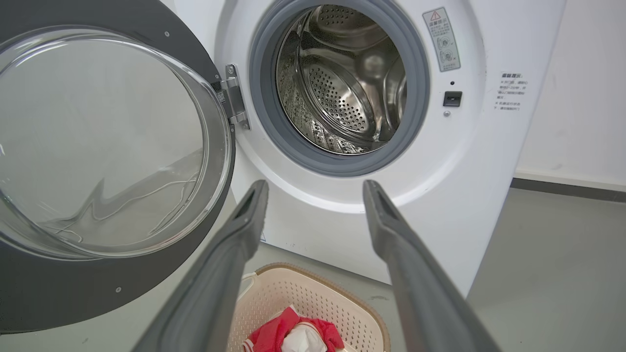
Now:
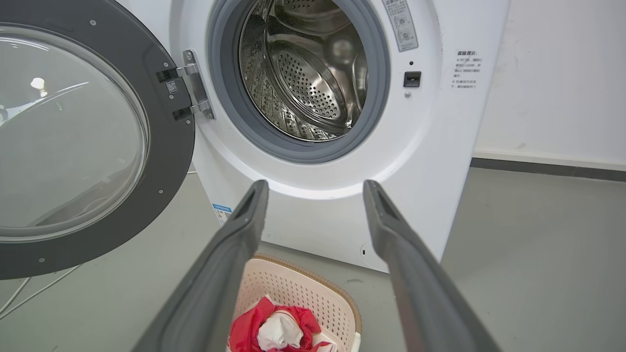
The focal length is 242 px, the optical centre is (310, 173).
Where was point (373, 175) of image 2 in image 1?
[406, 191]
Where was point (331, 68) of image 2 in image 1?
[362, 82]
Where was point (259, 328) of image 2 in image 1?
[284, 339]
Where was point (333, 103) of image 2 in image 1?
[362, 117]
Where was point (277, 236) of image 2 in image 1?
[303, 247]
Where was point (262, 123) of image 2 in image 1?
[294, 135]
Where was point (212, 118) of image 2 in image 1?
[248, 129]
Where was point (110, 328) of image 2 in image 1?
[137, 326]
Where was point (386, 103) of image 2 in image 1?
[424, 121]
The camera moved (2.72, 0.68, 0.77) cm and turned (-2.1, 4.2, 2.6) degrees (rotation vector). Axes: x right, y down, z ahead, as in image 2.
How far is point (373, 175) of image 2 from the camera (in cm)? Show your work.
Same point in image 1: (406, 191)
Lens distortion: small
Corrected for the turn = (406, 191) rotated by (2.1, -4.2, -2.6) degrees = (386, 178)
Disparity in x = 386 - 373 = 13 px
Pixels from centre = 386 - 310 = 76 px
Depth = (focal length * move right - pixels from centre * move ahead) / disparity = (242 * 2.72 - 76 * 0.77) / 13 = (658.24 - 58.52) / 13 = 599.72 / 13 = 46.1 cm
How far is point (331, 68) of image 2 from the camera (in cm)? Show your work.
Same point in image 1: (362, 82)
Lens distortion: small
Corrected for the turn = (362, 82) rotated by (2.1, -4.2, -2.6) degrees = (340, 71)
Disparity in x = 340 - 331 = 9 px, too small to triangulate
Estimated depth: about 75.5 cm
